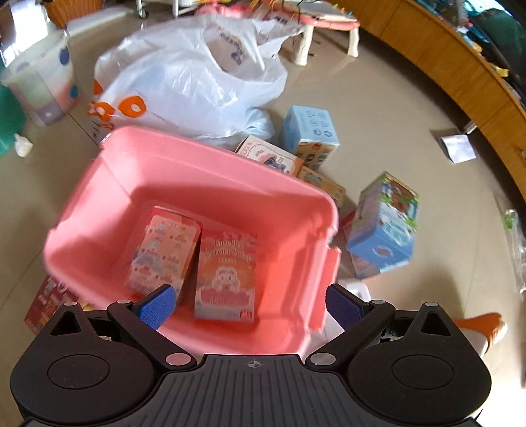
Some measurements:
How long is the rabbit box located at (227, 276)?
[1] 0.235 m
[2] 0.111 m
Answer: [2]
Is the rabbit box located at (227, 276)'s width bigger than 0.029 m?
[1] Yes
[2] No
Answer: [1]
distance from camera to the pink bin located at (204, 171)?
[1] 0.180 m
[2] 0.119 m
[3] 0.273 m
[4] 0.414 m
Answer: [3]
